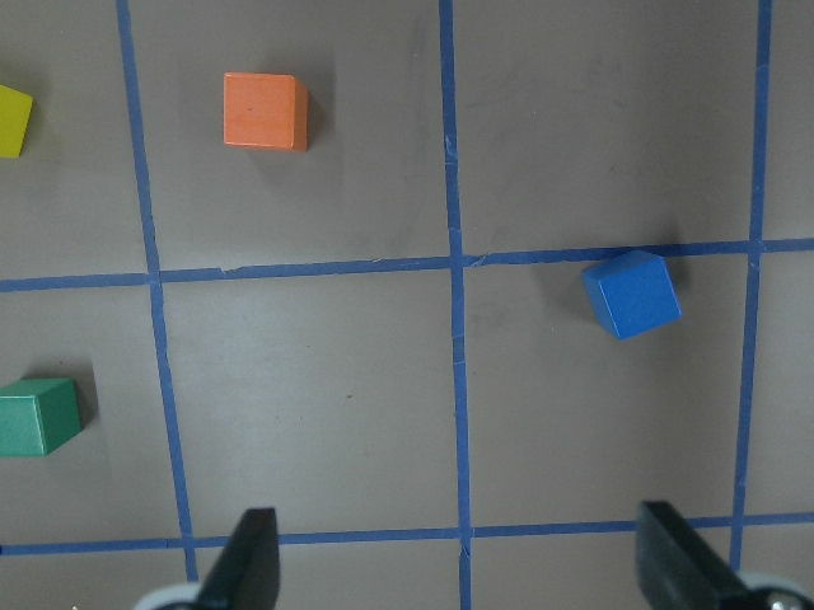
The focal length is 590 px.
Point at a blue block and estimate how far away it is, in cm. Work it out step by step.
Location: (631, 292)
Edge pixels: (593, 308), (670, 279)
Size in the image = √((670 − 593)² + (308 − 279)²) = 82 px
Real size ≈ 6.0 cm
Depth = focal length × real size / size in the image = 590 × 6.0 / 82 = 43.2 cm
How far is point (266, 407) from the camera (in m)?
0.50
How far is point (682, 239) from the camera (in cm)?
46.6
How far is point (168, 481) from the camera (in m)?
0.51
